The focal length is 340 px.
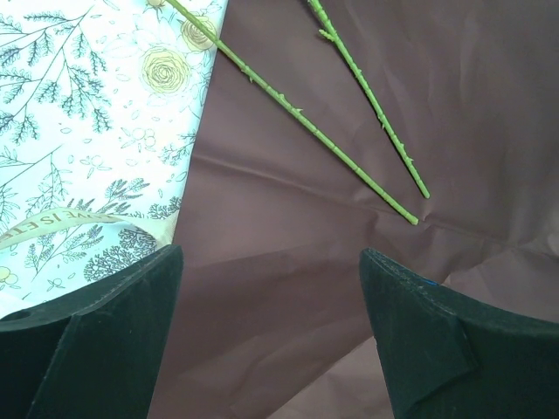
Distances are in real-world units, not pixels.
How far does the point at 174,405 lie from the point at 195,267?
0.121 m

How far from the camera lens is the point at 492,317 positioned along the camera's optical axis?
74mm

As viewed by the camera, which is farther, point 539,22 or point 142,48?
point 539,22

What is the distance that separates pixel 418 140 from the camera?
0.327 meters

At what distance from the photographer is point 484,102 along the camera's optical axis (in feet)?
1.130

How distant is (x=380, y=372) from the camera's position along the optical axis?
1.115 feet

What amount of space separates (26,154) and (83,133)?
0.135 feet

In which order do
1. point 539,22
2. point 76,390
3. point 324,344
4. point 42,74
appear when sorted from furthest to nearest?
point 539,22 > point 324,344 > point 42,74 > point 76,390

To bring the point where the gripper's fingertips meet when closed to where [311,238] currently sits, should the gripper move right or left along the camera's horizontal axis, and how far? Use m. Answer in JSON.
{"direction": "right", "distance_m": 0.035}

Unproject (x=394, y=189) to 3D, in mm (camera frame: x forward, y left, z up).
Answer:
(325, -116, 22)

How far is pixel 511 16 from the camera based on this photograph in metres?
0.339

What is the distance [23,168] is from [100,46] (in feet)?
0.341

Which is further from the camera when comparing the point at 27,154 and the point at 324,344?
the point at 324,344

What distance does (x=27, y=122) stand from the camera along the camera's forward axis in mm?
240

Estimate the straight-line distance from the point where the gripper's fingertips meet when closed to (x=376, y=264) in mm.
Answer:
46

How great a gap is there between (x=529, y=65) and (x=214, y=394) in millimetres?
449

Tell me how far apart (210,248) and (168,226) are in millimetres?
36

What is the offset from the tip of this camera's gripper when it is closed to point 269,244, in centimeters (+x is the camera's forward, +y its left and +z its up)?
(13.6, 0.1, -0.9)

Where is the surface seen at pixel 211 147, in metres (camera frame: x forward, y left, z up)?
(0.266, 0.047, 0.050)

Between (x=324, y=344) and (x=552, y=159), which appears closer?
(x=324, y=344)

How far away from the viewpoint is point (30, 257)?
251 millimetres

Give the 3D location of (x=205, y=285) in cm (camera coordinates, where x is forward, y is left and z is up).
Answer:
(26.6, 5.2, -5.6)

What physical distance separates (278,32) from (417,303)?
0.254 meters

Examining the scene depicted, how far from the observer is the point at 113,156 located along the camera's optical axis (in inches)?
10.16

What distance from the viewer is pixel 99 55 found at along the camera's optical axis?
24.7 centimetres

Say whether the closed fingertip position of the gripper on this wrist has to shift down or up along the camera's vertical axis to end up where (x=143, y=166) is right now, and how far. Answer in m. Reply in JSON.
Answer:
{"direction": "up", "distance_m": 0.054}

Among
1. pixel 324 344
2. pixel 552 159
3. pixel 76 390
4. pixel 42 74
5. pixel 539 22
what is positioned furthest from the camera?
pixel 552 159
